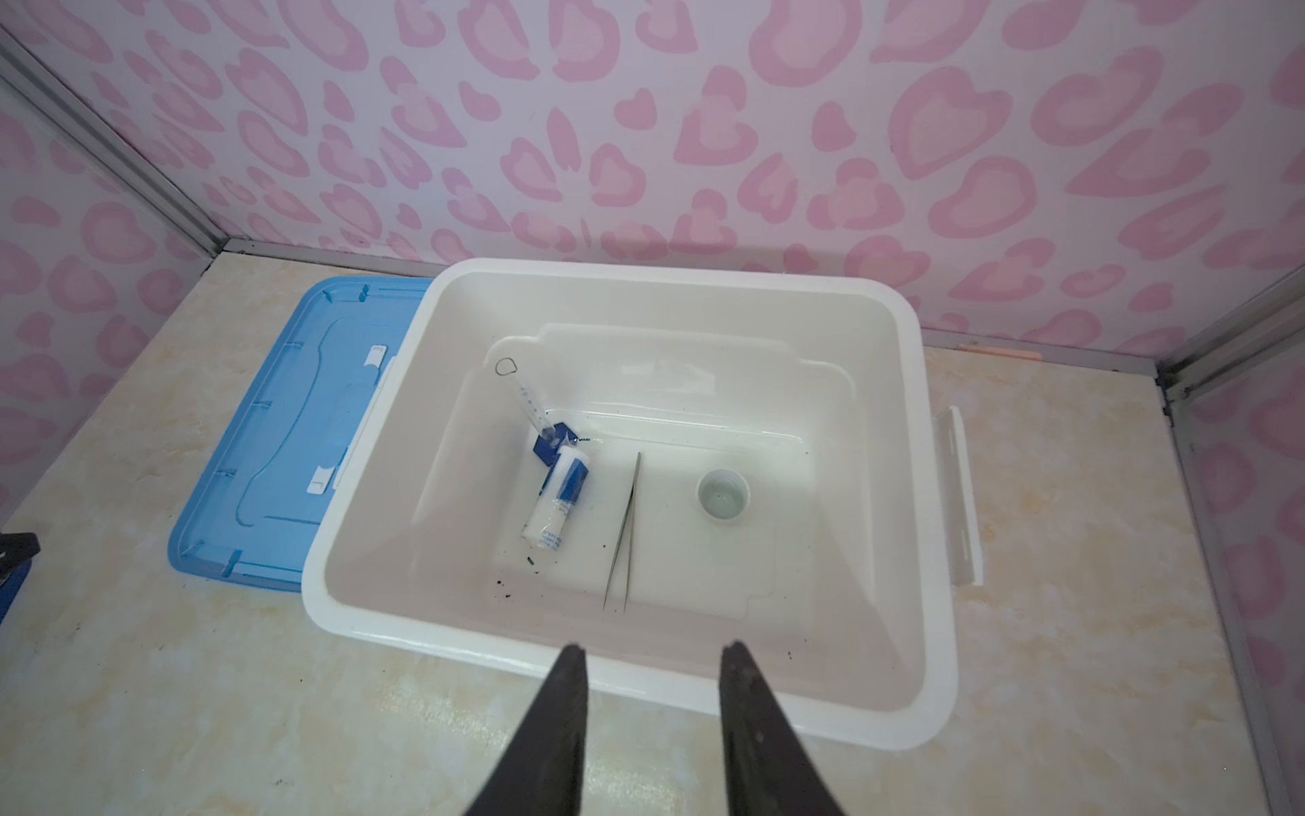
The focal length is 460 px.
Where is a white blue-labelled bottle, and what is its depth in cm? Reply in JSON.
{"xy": [558, 502], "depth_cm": 39.4}
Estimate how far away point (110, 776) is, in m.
0.37
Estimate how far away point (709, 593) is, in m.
0.38
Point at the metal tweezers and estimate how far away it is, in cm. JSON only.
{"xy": [631, 505], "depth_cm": 41.6}
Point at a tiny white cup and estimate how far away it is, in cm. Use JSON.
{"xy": [722, 495], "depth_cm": 41.0}
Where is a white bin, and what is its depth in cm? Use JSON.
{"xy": [911, 453], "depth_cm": 23.7}
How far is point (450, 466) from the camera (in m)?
0.34
